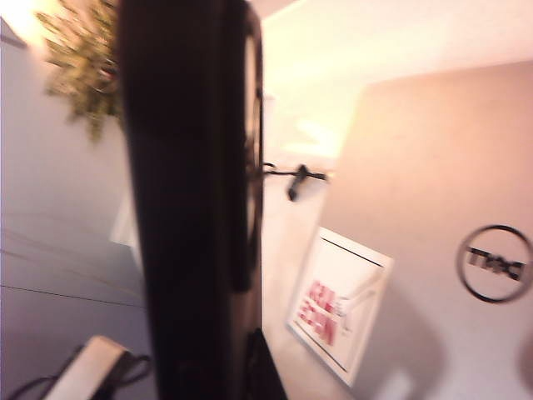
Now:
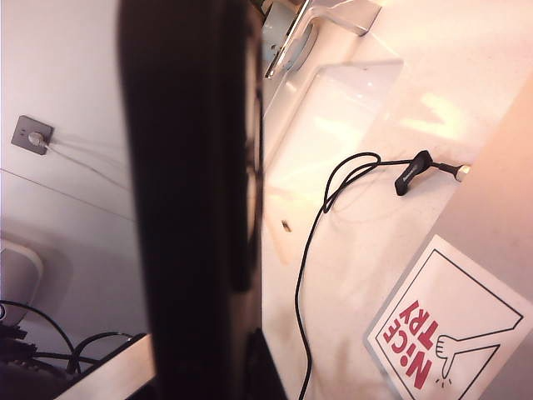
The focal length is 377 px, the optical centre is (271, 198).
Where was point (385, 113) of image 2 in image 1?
[266, 138]
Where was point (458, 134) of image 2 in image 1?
[323, 147]
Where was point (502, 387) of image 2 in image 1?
[382, 320]
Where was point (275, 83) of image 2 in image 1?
hidden
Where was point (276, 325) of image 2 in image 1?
hidden
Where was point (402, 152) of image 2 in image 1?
[286, 168]
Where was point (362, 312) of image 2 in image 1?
[280, 306]
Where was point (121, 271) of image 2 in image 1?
[24, 347]
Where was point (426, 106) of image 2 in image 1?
[297, 128]
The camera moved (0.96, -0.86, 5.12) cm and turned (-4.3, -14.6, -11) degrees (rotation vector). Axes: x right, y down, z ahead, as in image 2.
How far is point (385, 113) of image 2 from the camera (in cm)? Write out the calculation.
Match in image 1: (266, 138)
Lens distortion: small
Corrected for the turn = (266, 138) rotated by (4.3, 14.6, 11) degrees = (379, 116)
Disparity in x = 379 - 385 = -6 px, too small to triangulate
Estimated depth ≈ 44.5 cm
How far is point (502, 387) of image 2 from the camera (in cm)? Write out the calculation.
Match in image 1: (382, 320)
Lens distortion: small
Corrected for the turn = (382, 320) rotated by (4.3, 14.6, 11) degrees = (466, 331)
Disparity in y = 331 - 387 = -56 px
Pixels from centre = 331 - 198 = 133 px
Depth = (focal length × move down - pixels from centre × move ahead) / disparity = (377 × (-0.86) - 133 × 5.12) / (-56) = (-324.22 - 680.96) / (-56) = -1005.18 / (-56) = 17.9 cm
